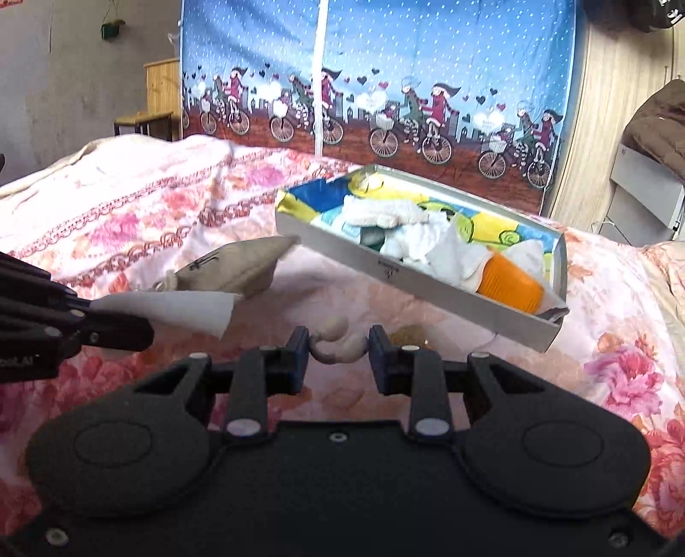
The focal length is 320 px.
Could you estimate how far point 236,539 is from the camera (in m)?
0.034

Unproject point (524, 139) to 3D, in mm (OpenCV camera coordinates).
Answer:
(548, -446, 822)

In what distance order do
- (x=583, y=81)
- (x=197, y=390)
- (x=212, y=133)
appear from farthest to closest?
1. (x=212, y=133)
2. (x=583, y=81)
3. (x=197, y=390)

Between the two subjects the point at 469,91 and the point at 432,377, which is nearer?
the point at 432,377

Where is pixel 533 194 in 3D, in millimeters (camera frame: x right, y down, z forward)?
(606, -290, 901)

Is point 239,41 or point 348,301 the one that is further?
point 239,41

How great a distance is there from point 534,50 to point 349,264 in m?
0.957

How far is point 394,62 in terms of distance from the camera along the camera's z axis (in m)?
0.784

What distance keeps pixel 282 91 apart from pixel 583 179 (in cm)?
102.7

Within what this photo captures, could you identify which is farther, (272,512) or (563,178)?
(563,178)

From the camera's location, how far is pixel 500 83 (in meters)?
0.750

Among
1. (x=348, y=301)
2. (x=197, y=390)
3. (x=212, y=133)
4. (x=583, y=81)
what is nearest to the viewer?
(x=197, y=390)

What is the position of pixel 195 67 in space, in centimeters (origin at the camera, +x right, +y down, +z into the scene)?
(-56.8, -80.0, 89.4)

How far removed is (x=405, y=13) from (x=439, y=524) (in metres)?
1.071

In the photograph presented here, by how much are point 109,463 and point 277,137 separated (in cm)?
108.7

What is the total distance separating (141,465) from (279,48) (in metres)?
1.114

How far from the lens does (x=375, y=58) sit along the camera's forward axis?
78.8 cm

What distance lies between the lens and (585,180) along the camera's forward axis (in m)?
0.811

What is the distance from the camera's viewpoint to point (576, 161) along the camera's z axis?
79.5 cm

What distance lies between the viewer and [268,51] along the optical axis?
82.2cm

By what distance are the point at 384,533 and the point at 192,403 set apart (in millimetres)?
55

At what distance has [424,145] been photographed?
902 mm

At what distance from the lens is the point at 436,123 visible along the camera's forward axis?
860 millimetres
